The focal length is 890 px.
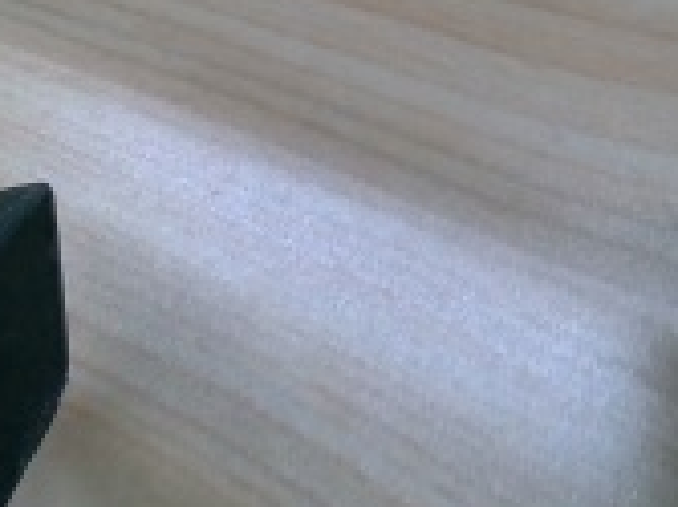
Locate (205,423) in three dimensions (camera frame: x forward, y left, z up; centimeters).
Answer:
(10.6, 1.6, -2.0)

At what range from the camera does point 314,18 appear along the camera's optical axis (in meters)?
0.13

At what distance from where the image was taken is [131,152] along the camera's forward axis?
12.4cm

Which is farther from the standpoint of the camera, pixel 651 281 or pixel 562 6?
pixel 562 6

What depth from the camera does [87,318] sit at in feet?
0.37

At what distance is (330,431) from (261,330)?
0.01 metres

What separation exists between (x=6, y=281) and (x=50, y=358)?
23 millimetres

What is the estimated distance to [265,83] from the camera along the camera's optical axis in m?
0.13

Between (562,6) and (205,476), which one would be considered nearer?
(205,476)

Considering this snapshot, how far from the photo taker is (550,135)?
12.4 cm

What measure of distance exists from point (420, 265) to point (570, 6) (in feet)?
0.17

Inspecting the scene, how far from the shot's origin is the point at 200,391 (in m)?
0.11

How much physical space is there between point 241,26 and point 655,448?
0.08 meters

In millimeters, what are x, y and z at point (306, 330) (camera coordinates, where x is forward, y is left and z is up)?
(111, 4, -10)

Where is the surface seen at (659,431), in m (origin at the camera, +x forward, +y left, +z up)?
(0.105, -0.038, -0.021)

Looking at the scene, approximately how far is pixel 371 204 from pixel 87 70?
48mm

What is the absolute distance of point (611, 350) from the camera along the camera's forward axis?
0.360 feet

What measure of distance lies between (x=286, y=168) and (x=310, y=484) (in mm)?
43

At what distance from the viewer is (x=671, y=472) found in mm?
103

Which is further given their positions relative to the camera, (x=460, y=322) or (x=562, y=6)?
(x=562, y=6)

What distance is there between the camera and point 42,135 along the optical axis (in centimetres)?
12.5
